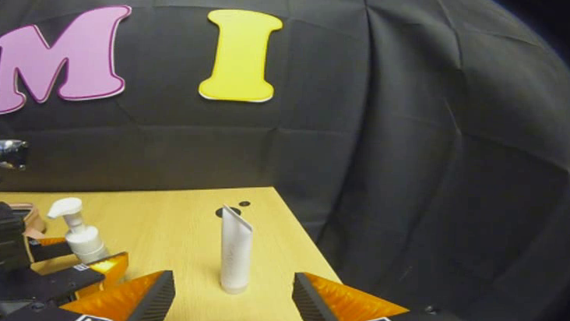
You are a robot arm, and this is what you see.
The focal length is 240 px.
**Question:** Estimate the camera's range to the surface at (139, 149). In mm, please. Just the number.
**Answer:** 451

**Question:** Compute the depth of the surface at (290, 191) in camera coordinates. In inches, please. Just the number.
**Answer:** 25.2

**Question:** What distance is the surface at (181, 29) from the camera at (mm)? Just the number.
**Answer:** 362

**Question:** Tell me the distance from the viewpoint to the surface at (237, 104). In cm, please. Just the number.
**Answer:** 48.3

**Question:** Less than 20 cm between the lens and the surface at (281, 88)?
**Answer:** No.

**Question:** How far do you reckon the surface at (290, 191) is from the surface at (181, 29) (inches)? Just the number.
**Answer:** 20.8

